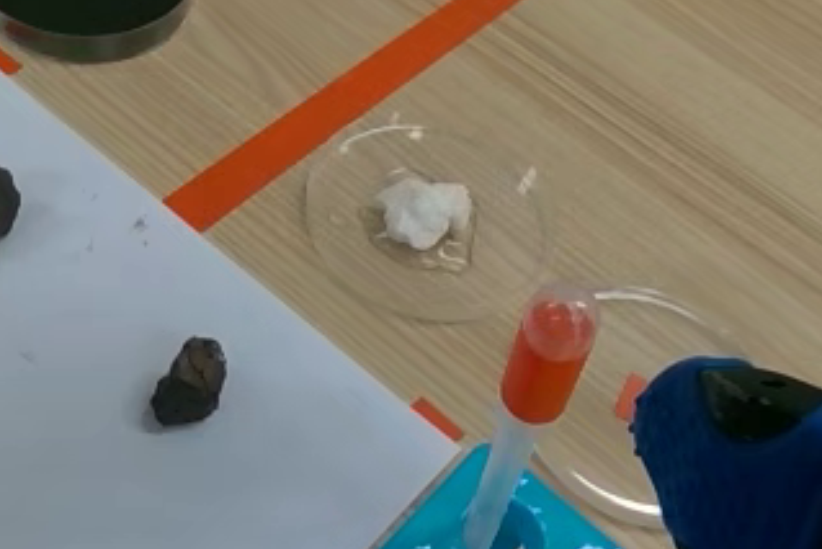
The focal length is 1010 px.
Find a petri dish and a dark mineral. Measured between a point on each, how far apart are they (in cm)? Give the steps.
Petri dish: at (485, 269), depth ≈ 36.7 cm
Dark mineral: at (186, 395), depth ≈ 30.6 cm
Offset across the image ≈ 10.8 cm
Depth offset = 36.7 - 30.6 = 6.1 cm
Straight-line distance = sqrt(offset across the image^2 + depth offset^2) = sqrt(10.8^2 + 6.1^2) = 12.4 cm
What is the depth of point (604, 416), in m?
0.34
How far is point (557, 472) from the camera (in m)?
0.33
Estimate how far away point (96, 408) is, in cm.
31.5
